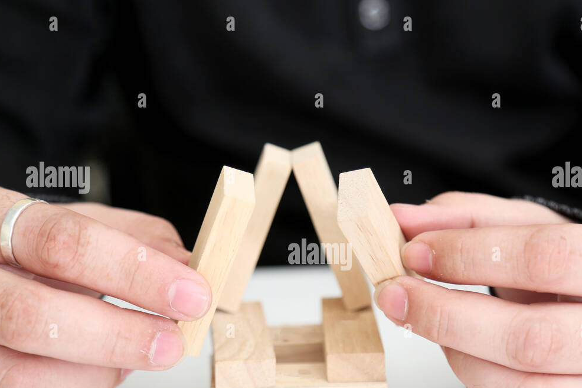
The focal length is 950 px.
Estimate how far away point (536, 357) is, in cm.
30.5
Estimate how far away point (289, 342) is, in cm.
36.3
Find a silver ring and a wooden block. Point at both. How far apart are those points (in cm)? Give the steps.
Silver ring: pixel (10, 228), depth: about 31.3 cm
Wooden block: pixel (219, 243), depth: about 30.8 cm
Offset in the image plane: about 7.0 cm
Depth offset = 31.3 - 30.8 = 0.5 cm
Distance = sqrt(offset in the image plane^2 + depth offset^2) = sqrt(7.0^2 + 0.5^2) = 7.0 cm
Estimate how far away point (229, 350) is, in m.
0.33
